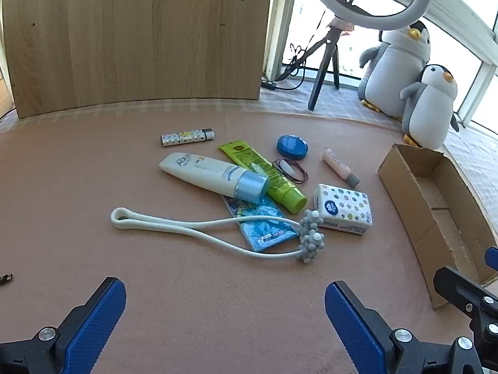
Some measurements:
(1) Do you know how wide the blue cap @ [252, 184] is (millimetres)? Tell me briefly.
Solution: A grasp on the blue cap @ [252, 184] requires a jaw opening of about 35 millimetres.
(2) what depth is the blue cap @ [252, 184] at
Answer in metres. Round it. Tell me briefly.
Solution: From the lens, the blue cap @ [252, 184] is about 0.29 metres away.
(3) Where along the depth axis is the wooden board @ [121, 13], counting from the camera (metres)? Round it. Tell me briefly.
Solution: Looking through the camera, the wooden board @ [121, 13] is about 0.33 metres away.
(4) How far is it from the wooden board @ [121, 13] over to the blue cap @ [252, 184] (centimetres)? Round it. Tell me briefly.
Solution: The blue cap @ [252, 184] lies at a distance from the wooden board @ [121, 13] of about 39 centimetres.
